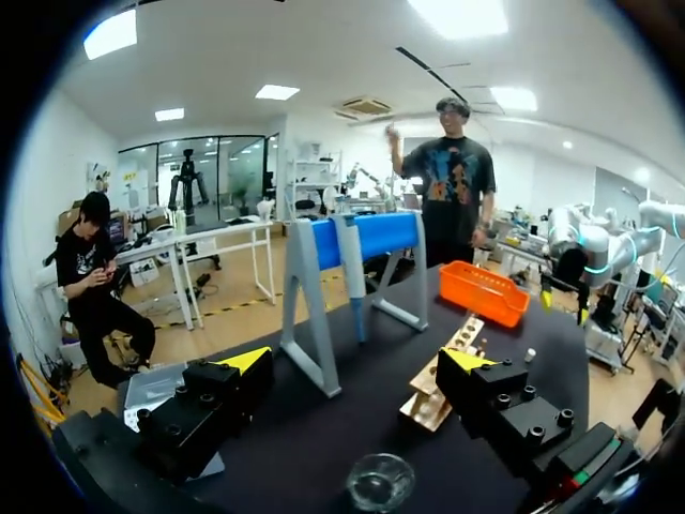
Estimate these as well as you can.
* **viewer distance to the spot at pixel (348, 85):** 259 cm.
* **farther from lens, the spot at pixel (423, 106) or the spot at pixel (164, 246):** The spot at pixel (423, 106).
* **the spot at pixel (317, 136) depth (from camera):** 445 cm.
